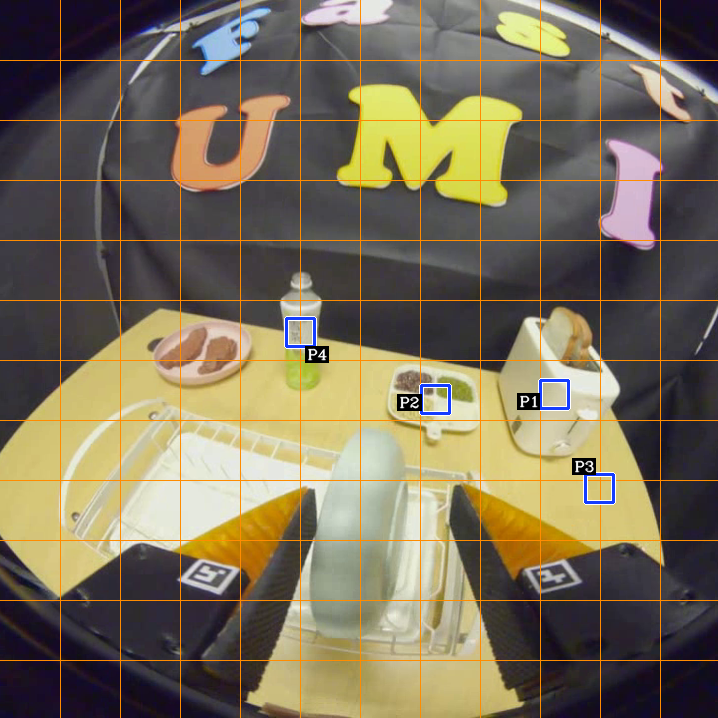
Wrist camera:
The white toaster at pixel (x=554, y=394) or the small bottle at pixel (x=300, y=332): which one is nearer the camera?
The white toaster

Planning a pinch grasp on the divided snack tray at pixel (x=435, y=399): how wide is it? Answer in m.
Approx. 0.172m

